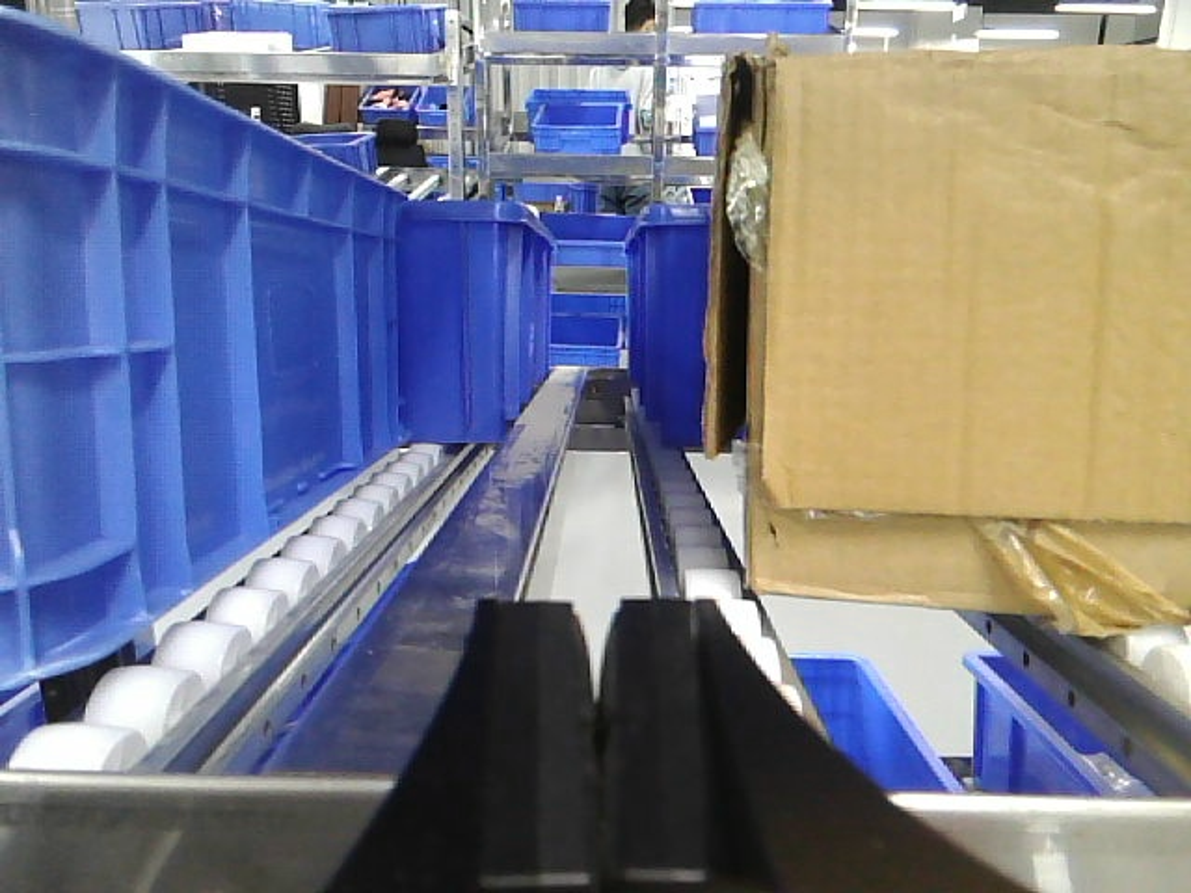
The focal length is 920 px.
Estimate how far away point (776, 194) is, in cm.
33.3
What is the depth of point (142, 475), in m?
0.30
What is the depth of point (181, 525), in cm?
30.9
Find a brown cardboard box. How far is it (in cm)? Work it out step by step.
Pixel: (968, 298)
Edge pixels: (945, 606), (948, 52)
Span in the image = √((948 − 945)² + (606 − 52)²) = 554 px
Real span ≈ 20.2 cm
Depth = focal length × real span / span in the image = 920 × 20.2 / 554 = 33.5 cm
